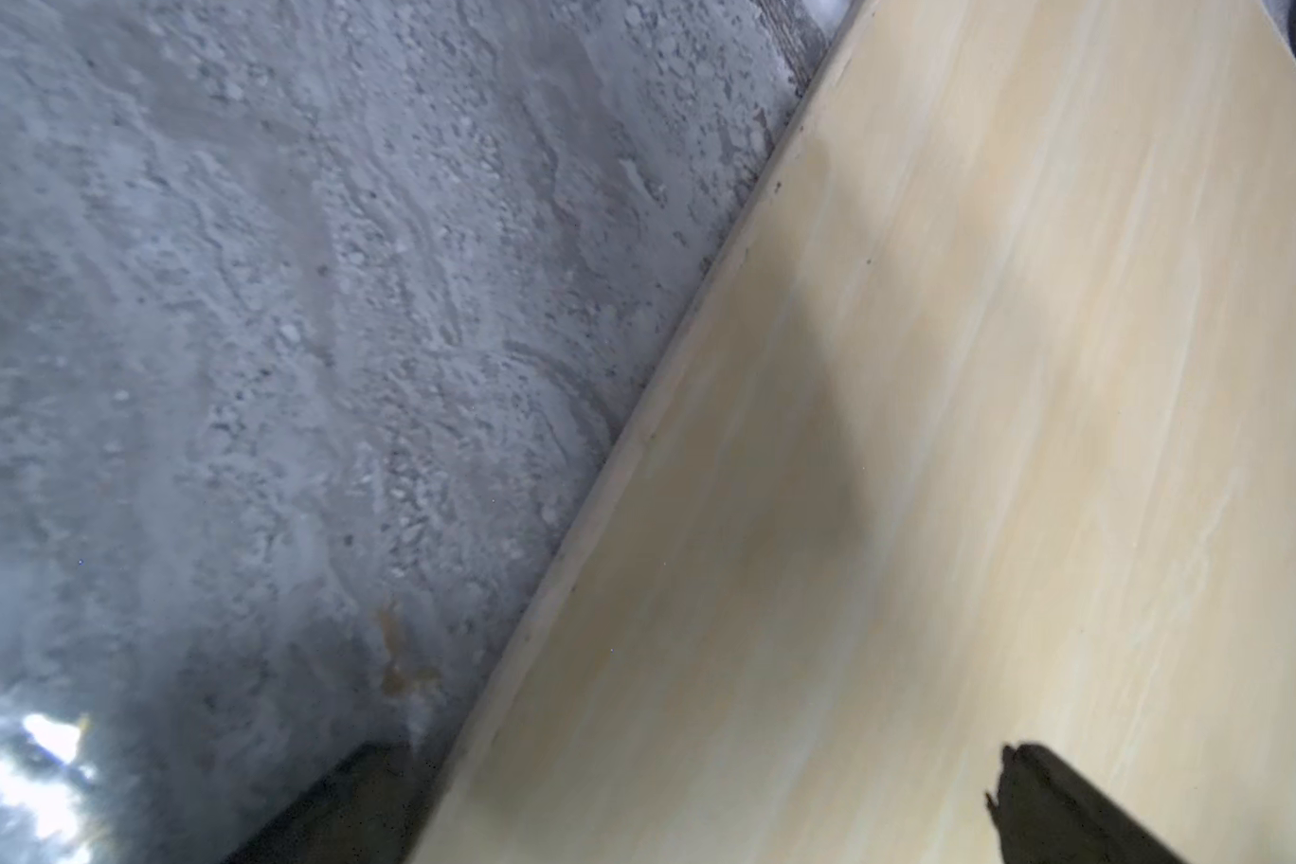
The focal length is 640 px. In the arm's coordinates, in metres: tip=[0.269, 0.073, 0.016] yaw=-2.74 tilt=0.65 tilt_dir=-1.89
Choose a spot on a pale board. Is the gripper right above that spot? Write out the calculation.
Pale board: pixel (1016, 473)
Going straight down, the gripper lands at: (661, 739)
Error right in the image ≈ 0.088 m
Error up in the image ≈ 0.041 m
Image right, in the arm's axes = (cos(yaw), sin(yaw)) = (cos(-2.74), sin(-2.74)) = (-0.920, -0.391)
Image up, in the arm's axes = (-sin(yaw), cos(yaw)) = (0.391, -0.920)
Move = error right * image right + error up * image up = 0.088 * (-0.920, -0.391) + 0.041 * (0.391, -0.920) = (-0.065, -0.072) m
New position = tip + move = (0.269, 0.073) + (-0.065, -0.072) = (0.204, 0.001) m
Length of the move = sqrt((-0.065)^2 + (-0.072)^2) = 0.097 m
Lined up (within 0.02 m)? 0.097 >= 0.02, so no
